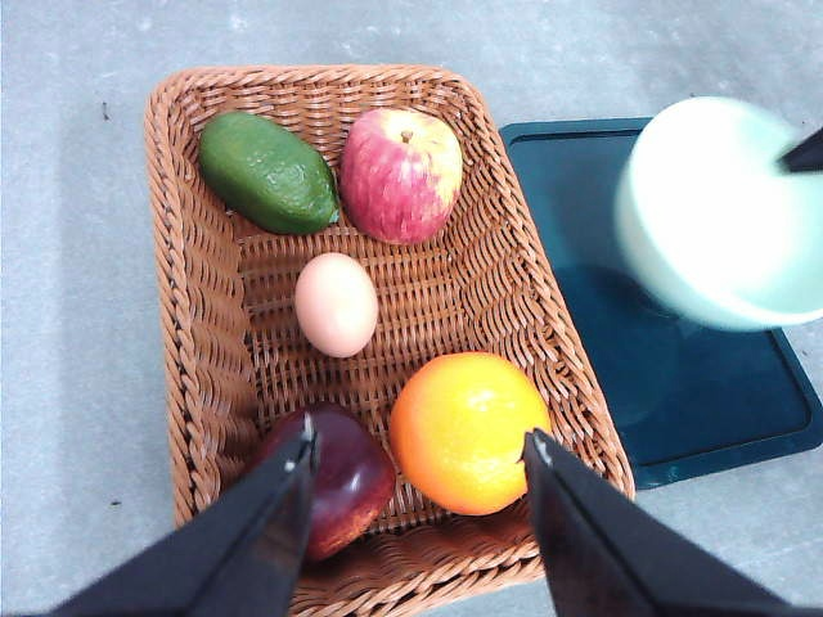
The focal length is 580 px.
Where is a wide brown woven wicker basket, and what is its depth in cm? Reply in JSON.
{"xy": [476, 288], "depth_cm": 35.3}
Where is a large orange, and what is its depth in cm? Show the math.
Position in the image: (467, 408)
Opposite edges: (438, 504), (494, 355)
Span in the image = sqrt((494 - 438)^2 + (504 - 355)^2) = 159 px
True span: about 7.4 cm
Depth = focal length * true span / span in the image = 580 * 7.4 / 159 = 27.0 cm
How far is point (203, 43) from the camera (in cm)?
42.8
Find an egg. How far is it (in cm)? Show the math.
Position in the image: (336, 296)
Opposite edges: (328, 254), (345, 357)
Span in the image = sqrt((345 - 328)^2 + (357 - 254)^2) = 104 px
True span: about 5.6 cm
Depth = focal length * true span / span in the image = 580 * 5.6 / 104 = 31.2 cm
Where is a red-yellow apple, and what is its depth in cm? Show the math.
Position in the image: (401, 167)
Opposite edges: (395, 241), (406, 111)
Span in the image = sqrt((406 - 395)^2 + (241 - 111)^2) = 130 px
True span: about 7.5 cm
Depth = focal length * true span / span in the image = 580 * 7.5 / 130 = 33.5 cm
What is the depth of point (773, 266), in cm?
35.5
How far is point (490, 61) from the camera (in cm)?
48.2
